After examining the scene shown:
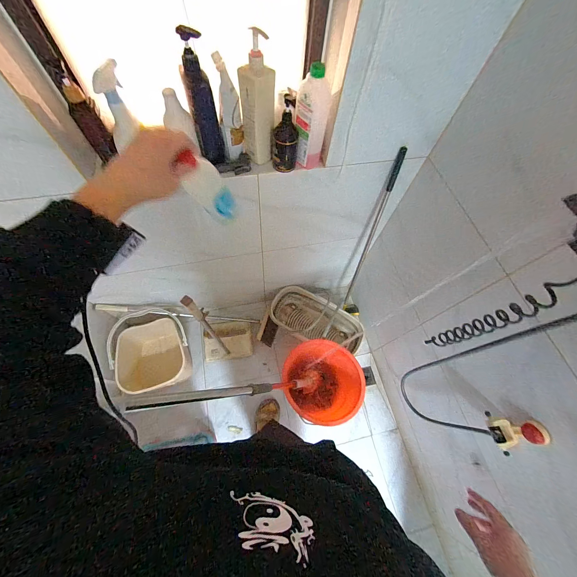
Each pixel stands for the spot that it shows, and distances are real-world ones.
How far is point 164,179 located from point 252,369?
1246 millimetres

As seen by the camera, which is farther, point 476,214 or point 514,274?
point 476,214

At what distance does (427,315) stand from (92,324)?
4.836 ft

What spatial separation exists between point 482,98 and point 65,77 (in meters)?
0.966

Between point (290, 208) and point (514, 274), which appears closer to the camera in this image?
point (514, 274)

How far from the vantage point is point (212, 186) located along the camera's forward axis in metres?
0.440

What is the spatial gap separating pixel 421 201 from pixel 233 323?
3.532ft

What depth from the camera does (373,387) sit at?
4.595 feet

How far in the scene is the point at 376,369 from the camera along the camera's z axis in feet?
4.709

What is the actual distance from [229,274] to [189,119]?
0.826 m

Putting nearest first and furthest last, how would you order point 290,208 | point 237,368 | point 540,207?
point 540,207 < point 290,208 < point 237,368

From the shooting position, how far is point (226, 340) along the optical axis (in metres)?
1.397

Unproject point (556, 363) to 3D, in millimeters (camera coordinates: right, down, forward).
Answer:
(606, 169, 564)

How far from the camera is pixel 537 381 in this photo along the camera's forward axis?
61.8 centimetres

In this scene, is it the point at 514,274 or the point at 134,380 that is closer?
the point at 514,274

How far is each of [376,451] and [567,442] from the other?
848mm

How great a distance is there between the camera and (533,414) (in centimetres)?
64.4

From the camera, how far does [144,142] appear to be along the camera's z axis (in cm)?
30.9

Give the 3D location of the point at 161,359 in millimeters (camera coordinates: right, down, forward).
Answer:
(-725, 407, 1423)

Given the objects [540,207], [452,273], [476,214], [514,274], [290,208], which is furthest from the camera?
[290,208]

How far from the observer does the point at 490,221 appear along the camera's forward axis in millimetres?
666

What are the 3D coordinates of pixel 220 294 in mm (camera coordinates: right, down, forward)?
(-379, 31, 1385)

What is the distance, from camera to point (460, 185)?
742mm
